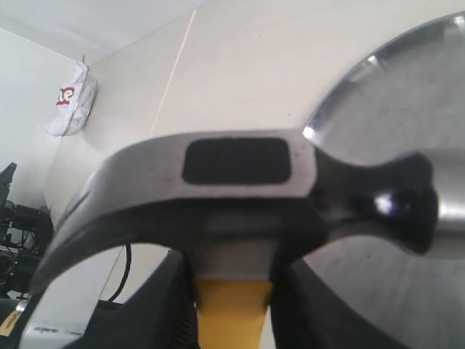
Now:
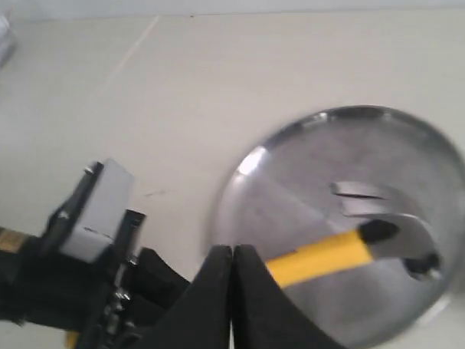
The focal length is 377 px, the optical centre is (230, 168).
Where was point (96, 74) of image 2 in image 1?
[154, 90]
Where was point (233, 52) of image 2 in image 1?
[266, 20]
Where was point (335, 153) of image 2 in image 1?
[402, 103]
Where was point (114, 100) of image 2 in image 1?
[169, 112]
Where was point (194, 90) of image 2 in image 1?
[235, 77]
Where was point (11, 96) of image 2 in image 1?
[99, 132]
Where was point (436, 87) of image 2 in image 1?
out of view
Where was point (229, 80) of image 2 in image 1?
[266, 53]
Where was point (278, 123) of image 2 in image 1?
[325, 85]
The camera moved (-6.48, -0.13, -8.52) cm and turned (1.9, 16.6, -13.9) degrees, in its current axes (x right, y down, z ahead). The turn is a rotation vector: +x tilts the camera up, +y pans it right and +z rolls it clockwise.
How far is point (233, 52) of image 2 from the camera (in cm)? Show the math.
In image 1: (266, 20)
Lens distortion: small
Corrected for the turn = (266, 20) rotated by (-1.9, -16.6, 13.9) degrees = (190, 34)
Shift in x = 190 - 233 = -43 px
Pixels from centre = 190 - 230 = -40 px
Depth = (focal length · move right - pixels from centre · move ahead) / shift = (377 · (-6.48) - (-40) · (-8.52)) / (-43) = (-2442.96 - 340.8) / (-43) = -2783.76 / (-43) = 64.7 cm
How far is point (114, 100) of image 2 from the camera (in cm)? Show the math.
In image 1: (169, 112)
Lens distortion: small
Corrected for the turn = (169, 112) rotated by (-1.9, -16.6, 13.9) degrees = (65, 92)
Shift in x = 65 - 114 = -49 px
Pixels from centre = 65 - 230 = -165 px
Depth = (focal length · move right - pixels from centre · move ahead) / shift = (377 · (-6.48) - (-165) · (-8.52)) / (-49) = (-2442.96 - 1405.8) / (-49) = -3848.76 / (-49) = 78.5 cm
